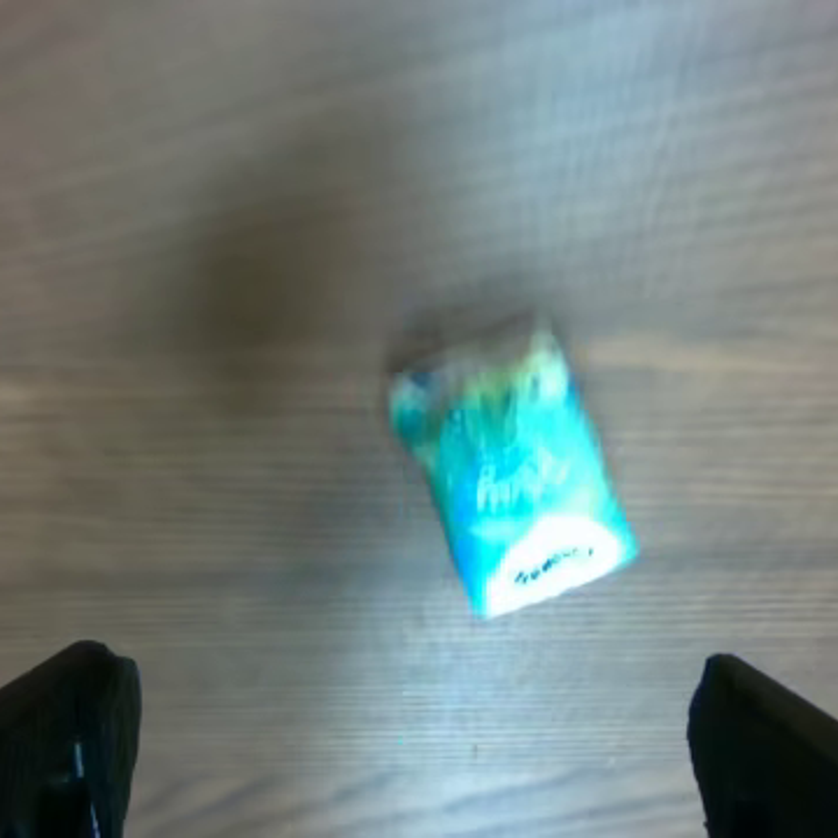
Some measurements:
<question>Which way should I jog the tool to line it up with the teal pouch at column 492, row 427, left or right? Tell me briefly.</question>
<answer>Going by the photo, right.</answer>
<question>Report the distance the teal pouch at column 492, row 427 lies ahead of the fingertips along the gripper's heading. Tell me briefly.</question>
<answer>That'd be 4 in.</answer>
